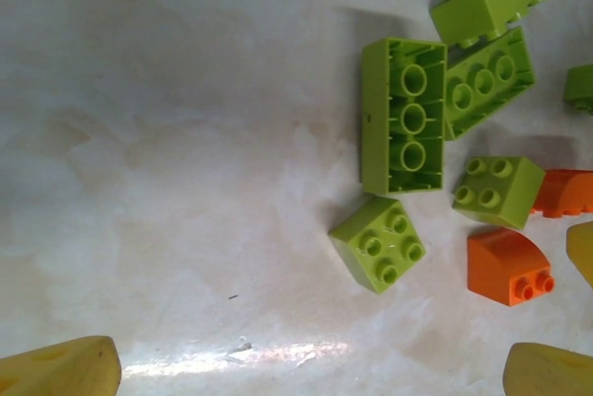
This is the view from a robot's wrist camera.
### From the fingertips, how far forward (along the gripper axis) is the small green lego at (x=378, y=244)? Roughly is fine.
3 in

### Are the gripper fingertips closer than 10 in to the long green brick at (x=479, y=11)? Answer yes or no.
yes

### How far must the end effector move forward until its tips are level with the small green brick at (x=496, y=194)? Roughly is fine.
4 in

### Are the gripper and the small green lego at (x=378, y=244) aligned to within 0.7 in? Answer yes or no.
no

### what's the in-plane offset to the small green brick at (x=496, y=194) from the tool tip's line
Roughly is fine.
3 in to the right, 0 in up

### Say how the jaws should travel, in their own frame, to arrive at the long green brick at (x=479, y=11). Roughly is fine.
3 in to the right, 3 in up, 5 in forward

